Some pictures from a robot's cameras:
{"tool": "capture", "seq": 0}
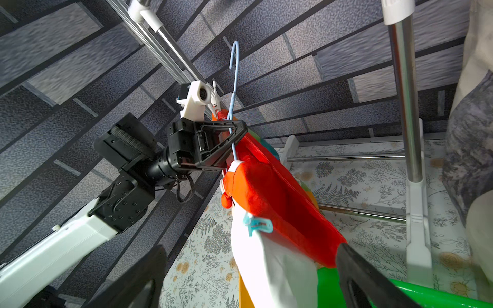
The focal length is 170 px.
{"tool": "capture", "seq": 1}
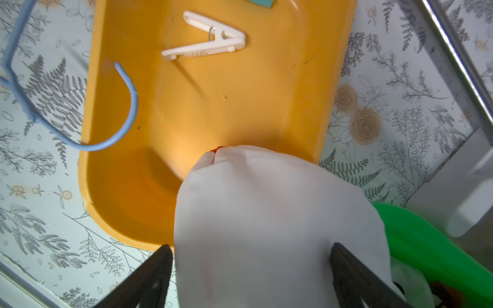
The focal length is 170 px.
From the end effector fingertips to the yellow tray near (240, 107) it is 13 cm.
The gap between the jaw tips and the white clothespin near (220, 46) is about 17 cm.
